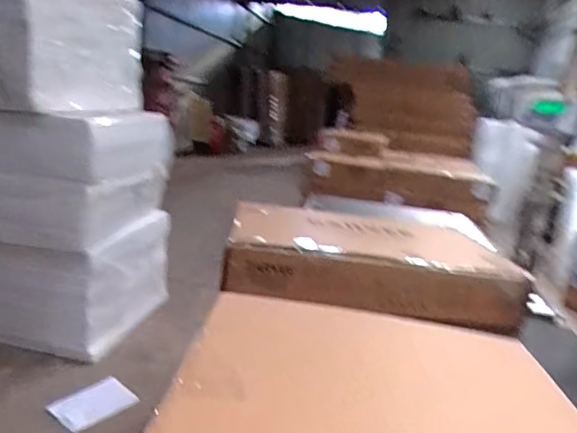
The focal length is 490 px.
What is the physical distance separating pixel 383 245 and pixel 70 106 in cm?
144.5

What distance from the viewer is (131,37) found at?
2.624 metres

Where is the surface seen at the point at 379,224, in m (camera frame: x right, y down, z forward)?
(0.331, 0.029, 1.791)

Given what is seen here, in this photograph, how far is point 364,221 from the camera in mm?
1792

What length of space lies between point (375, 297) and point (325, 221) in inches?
19.40

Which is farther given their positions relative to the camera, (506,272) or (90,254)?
(90,254)

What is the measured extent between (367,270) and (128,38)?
6.347ft

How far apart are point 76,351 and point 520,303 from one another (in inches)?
78.81

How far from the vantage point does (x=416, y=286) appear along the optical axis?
1344mm

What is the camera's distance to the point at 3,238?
221.4cm

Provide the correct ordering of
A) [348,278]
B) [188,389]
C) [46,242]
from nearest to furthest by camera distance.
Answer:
[188,389]
[348,278]
[46,242]

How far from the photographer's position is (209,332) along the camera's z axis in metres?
0.882

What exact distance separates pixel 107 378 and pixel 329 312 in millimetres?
1534

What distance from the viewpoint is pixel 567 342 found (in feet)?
4.771

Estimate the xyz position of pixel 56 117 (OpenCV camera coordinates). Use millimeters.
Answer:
(-942, -404, 1998)

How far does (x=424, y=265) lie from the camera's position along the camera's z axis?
4.506ft

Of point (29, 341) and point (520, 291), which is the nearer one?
point (520, 291)

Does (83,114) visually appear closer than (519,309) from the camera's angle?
No

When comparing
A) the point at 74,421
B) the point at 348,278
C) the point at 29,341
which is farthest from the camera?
the point at 29,341

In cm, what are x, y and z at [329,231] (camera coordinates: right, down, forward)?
(15.0, 5.6, 180.5)

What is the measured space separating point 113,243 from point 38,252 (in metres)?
0.332

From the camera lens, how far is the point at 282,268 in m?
1.352

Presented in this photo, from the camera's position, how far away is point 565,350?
4.632 ft
